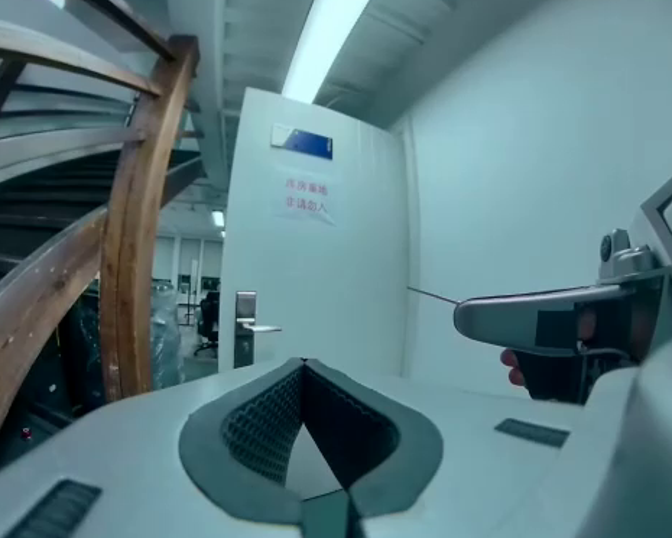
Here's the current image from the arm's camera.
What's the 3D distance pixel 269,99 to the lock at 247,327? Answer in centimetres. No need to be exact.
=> 93 centimetres
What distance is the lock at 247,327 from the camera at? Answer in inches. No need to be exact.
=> 28 inches
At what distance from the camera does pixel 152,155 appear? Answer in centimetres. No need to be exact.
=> 55 centimetres
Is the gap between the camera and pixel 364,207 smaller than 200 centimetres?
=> Yes
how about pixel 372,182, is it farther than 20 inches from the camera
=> Yes
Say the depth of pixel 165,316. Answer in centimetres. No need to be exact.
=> 107 centimetres
